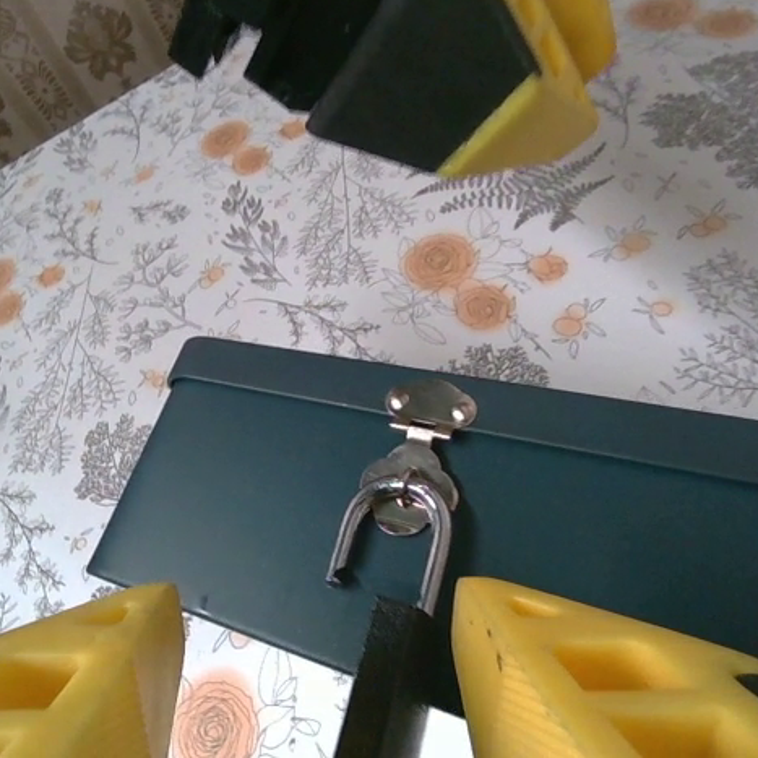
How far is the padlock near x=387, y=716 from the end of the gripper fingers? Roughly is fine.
I'd put it at 2 centimeters.

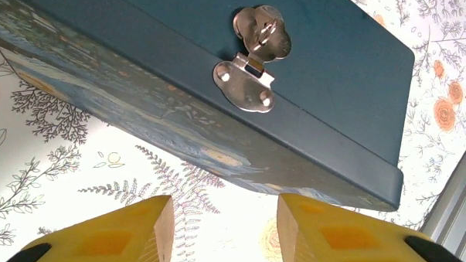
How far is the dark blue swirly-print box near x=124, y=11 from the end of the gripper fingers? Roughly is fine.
I'd put it at 7 centimeters.

